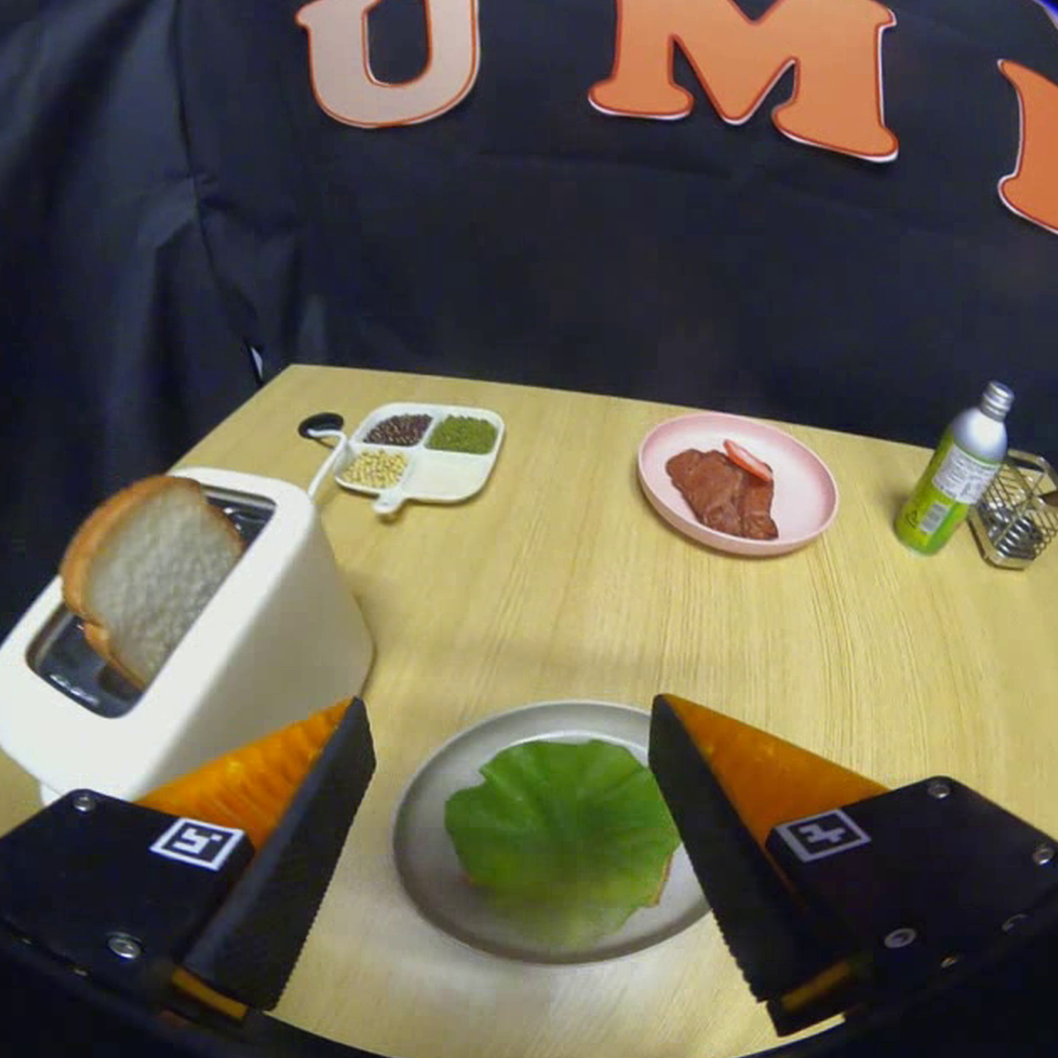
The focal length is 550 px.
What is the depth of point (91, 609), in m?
0.161
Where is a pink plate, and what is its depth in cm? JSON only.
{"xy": [808, 498], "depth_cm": 48.5}
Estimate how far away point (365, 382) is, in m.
0.709
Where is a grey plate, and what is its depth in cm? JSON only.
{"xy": [429, 851], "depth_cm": 22.9}
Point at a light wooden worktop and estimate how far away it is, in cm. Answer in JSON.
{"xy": [900, 683], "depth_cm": 31.7}
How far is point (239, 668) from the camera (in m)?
0.191
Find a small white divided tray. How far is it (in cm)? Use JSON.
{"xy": [424, 478], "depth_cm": 50.2}
